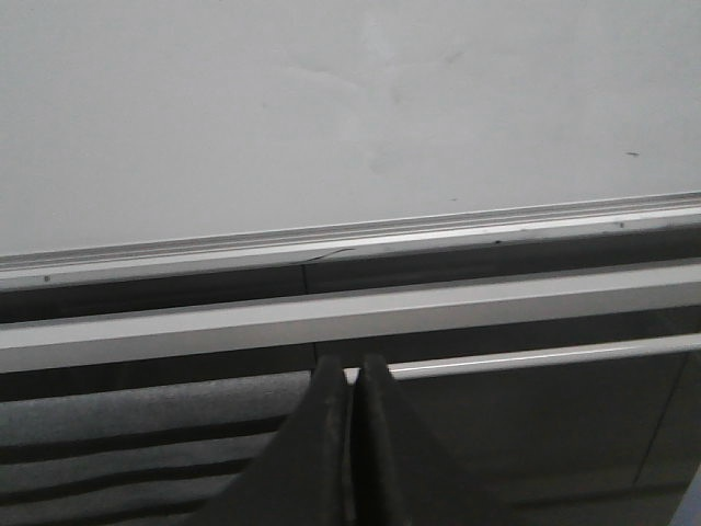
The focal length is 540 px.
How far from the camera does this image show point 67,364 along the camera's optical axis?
0.971 ft

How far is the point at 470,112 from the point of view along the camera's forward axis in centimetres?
23.4

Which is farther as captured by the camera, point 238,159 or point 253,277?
point 253,277

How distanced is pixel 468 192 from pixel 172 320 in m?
0.171

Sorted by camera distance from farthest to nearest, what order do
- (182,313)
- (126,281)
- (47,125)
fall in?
1. (182,313)
2. (126,281)
3. (47,125)

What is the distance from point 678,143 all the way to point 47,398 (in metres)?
0.365

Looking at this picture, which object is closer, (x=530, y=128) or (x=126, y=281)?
(x=530, y=128)

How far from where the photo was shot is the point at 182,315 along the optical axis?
0.974 ft

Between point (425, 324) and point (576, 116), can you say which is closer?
point (576, 116)

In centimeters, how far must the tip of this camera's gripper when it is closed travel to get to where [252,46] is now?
14.9

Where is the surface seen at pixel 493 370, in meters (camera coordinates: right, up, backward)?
(0.090, -0.082, -0.342)

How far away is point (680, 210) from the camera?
0.891 feet

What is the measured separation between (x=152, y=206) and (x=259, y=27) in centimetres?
9.5

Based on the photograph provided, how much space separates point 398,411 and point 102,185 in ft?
0.651

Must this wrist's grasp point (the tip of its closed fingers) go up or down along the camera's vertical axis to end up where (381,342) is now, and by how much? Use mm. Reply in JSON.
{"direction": "down", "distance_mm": 27}

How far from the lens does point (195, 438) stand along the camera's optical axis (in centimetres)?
34.4

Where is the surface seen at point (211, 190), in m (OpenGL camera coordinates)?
(-0.063, 0.023, -0.245)

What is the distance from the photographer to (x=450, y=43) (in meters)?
0.216

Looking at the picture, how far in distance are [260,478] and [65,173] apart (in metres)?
0.209

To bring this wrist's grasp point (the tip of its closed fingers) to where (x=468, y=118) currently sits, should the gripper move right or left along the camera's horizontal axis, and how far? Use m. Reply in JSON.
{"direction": "right", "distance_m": 0.051}

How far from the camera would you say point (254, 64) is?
21.4 centimetres

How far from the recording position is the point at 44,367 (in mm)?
296

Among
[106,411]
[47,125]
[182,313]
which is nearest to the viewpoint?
[47,125]

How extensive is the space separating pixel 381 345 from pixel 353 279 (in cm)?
5.6

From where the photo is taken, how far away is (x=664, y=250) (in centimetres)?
29.5

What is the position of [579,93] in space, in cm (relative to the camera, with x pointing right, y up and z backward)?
(9.8, 6.3, -23.3)

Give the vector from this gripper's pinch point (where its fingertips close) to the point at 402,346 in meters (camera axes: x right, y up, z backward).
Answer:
(0.032, -0.031, -0.212)
